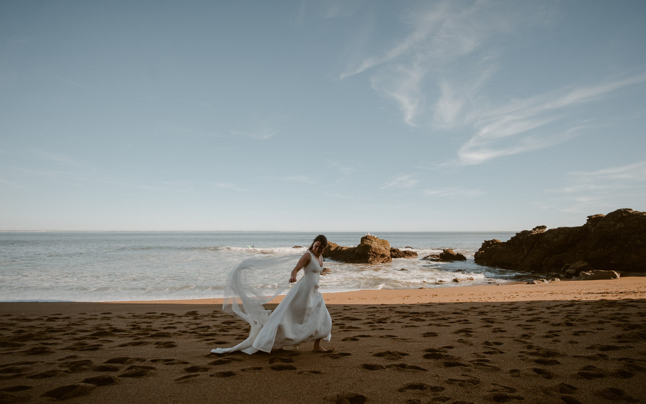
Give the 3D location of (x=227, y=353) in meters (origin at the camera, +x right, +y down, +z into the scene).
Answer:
(-1.42, 2.25, 4.68)

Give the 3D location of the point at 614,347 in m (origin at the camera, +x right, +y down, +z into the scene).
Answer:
(4.22, 2.10, 4.56)

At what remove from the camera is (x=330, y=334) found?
542 centimetres

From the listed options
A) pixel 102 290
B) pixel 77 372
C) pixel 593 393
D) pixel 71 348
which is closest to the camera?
pixel 593 393

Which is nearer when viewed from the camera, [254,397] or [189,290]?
[254,397]

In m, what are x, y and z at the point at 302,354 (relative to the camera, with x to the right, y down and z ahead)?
(-0.31, 2.27, 4.69)

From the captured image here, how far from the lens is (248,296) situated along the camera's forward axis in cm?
520

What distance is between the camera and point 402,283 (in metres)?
16.5

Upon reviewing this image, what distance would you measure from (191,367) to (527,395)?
12.6ft

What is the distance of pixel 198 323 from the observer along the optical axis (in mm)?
7344

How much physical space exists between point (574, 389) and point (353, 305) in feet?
23.4

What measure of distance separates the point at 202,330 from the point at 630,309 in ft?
31.6

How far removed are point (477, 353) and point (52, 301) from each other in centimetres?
1297

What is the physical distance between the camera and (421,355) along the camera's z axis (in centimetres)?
454

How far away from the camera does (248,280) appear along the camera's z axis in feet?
17.7

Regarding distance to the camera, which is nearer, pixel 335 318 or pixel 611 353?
pixel 611 353

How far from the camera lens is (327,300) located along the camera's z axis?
11.3 metres

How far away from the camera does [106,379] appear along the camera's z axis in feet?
11.8

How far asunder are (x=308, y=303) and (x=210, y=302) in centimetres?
749

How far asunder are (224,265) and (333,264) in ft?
28.9

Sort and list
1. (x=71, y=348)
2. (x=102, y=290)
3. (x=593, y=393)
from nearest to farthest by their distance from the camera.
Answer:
1. (x=593, y=393)
2. (x=71, y=348)
3. (x=102, y=290)

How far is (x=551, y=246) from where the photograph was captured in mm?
20672

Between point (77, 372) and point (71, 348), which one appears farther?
point (71, 348)
